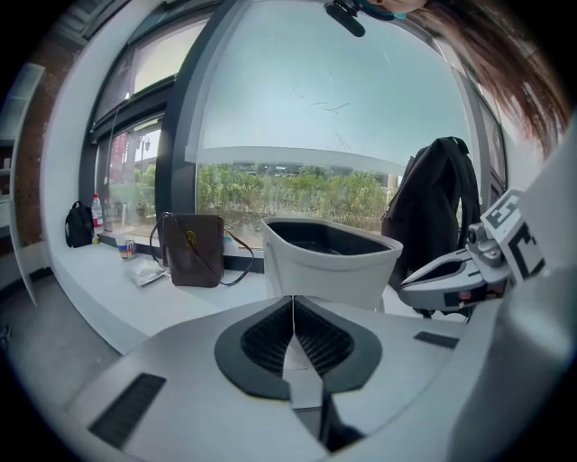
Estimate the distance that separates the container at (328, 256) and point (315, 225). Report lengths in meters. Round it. Roughly 0.23 m in a straight line.
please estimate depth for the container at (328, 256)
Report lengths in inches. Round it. 5 in from the camera.
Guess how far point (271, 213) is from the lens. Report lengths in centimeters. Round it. The depth is 47 cm.
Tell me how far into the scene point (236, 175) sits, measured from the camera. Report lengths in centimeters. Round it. Roughly 43 cm.
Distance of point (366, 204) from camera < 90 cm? Yes.
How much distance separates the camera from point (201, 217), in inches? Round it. Point (201, 217) sits about 12 in away.
